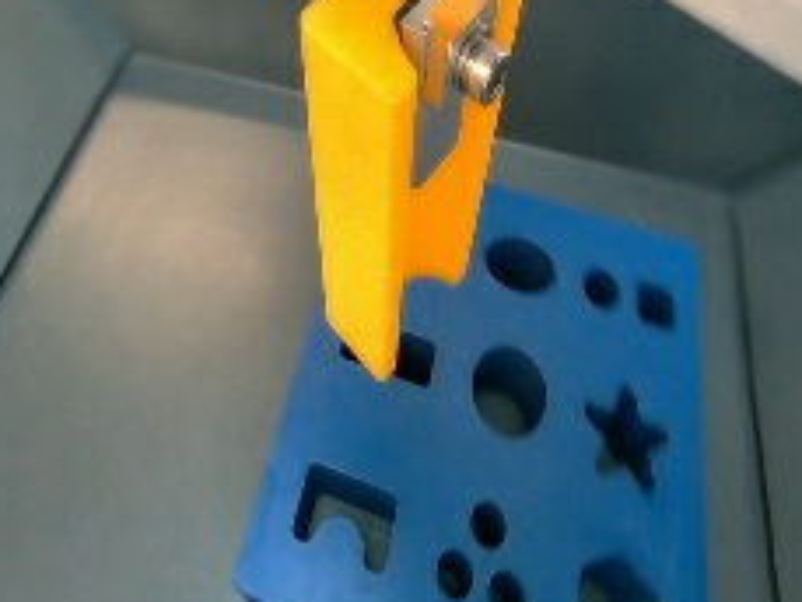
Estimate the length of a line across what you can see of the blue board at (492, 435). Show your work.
Real size ≈ 23.4 cm
Edges: (281, 435), (702, 435)
Size in pixels = 702 - 281 = 421 px
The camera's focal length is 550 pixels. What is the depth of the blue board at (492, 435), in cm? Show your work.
Distance from the camera = focal length × real size / size in pixels = 550 × 23.4 / 421 = 30.6 cm
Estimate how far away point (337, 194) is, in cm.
14.2
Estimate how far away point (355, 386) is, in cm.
31.8
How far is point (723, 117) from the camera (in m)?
0.393
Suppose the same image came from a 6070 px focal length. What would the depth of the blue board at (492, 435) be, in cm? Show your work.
Distance from the camera = focal length × real size / size in pixels = 6070 × 23.4 / 421 = 337.4 cm
